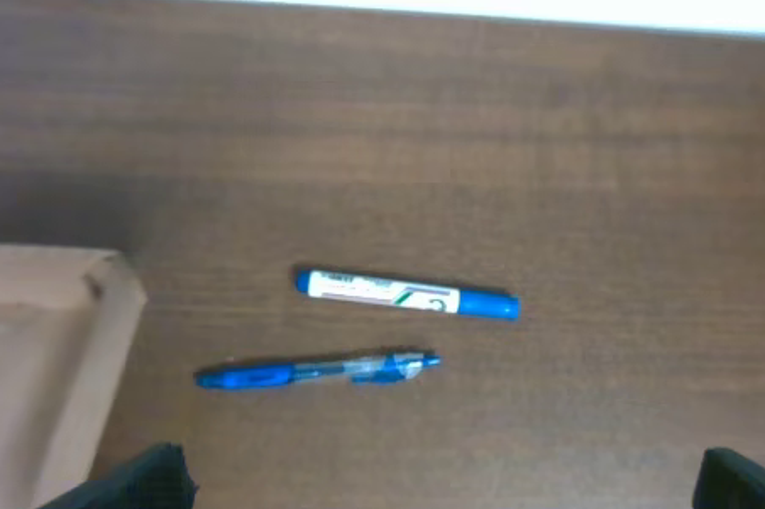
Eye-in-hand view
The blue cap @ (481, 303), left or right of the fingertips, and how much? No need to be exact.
2cm to the right
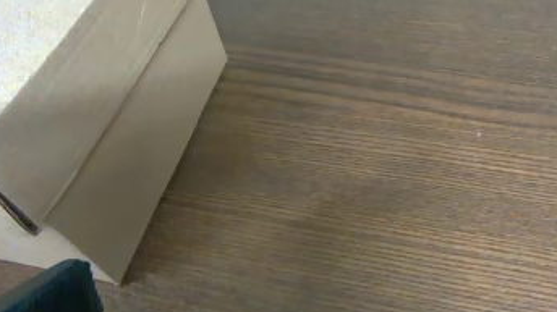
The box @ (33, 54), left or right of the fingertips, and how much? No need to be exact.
10cm to the left
